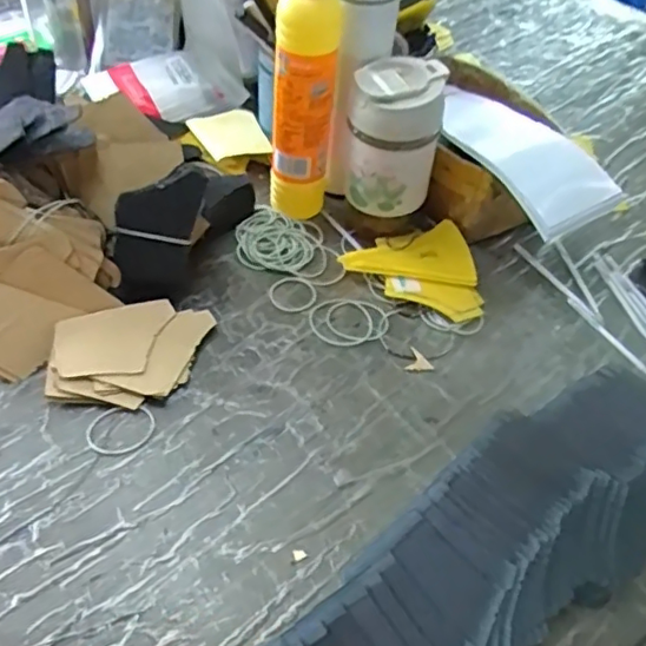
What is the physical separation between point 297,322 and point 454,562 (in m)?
0.243

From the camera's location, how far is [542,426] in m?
0.455

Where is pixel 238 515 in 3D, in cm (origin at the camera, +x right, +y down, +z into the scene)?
(-5.8, 13.2, 45.0)

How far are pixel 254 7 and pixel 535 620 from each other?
0.581 m

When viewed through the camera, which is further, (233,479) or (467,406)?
(467,406)

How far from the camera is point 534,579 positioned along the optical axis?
1.330ft

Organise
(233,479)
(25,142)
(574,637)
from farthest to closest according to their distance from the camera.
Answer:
(25,142) → (233,479) → (574,637)

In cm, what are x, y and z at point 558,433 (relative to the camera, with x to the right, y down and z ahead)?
(16.1, 7.5, 44.9)

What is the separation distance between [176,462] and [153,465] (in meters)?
0.016

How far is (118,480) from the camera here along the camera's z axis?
45.9 centimetres

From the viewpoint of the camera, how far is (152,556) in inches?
16.76

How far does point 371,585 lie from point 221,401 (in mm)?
180

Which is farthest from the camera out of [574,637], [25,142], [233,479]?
[25,142]

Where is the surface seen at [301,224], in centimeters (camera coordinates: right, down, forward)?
(-2.2, -9.7, 64.9)

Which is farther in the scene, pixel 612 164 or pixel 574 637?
pixel 612 164

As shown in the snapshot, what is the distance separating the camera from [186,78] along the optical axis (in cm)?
75.0

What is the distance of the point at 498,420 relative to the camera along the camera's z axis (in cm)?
46.4

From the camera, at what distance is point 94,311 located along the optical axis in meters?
0.534

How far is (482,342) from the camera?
0.573 metres

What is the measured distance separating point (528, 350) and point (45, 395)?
1.296 ft

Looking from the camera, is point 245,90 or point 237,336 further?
point 245,90

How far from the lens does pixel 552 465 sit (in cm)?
43.4

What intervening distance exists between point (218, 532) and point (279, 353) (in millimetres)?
163
